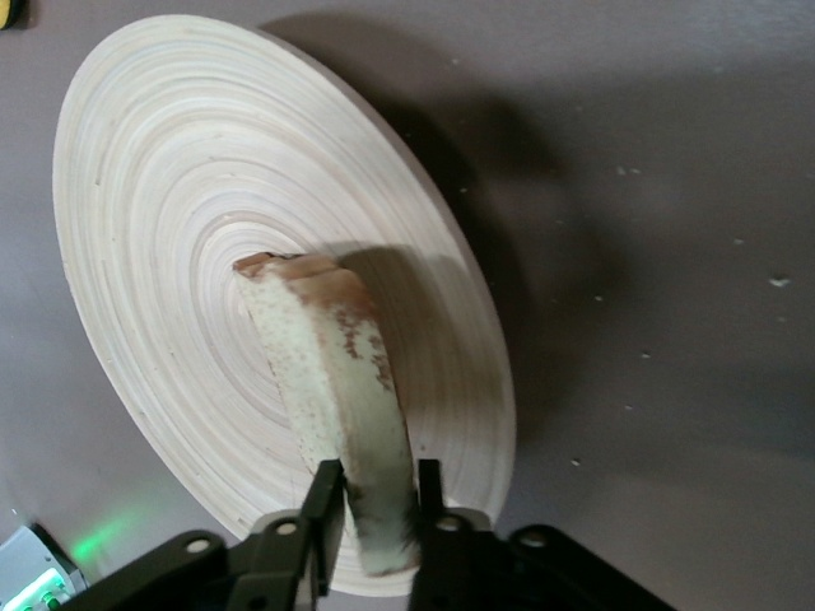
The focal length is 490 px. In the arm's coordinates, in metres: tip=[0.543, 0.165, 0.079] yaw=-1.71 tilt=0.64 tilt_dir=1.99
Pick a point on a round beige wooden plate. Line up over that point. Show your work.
Round beige wooden plate: pixel (213, 147)
Where the gripper would land: (378, 486)
Error right in the picture ~ -0.130 m
Error up in the picture ~ 0.096 m
Picture right, in the arm's axes = (cos(yaw), sin(yaw)) = (cos(-1.71), sin(-1.71)) = (-0.139, -0.990)
Picture up, in the arm's axes = (-sin(yaw), cos(yaw)) = (0.990, -0.139)
Move = error right * picture right + error up * picture up = -0.130 * (-0.139, -0.990) + 0.096 * (0.990, -0.139) = (0.113, 0.115) m
Goal = tip + move = (0.543, 0.165) + (0.113, 0.115) = (0.656, 0.280) m
Distance to move = sqrt(0.113**2 + 0.115**2) = 0.161 m
Lined up to begin with (within 0.02 m)? 0.161 >= 0.02, so no
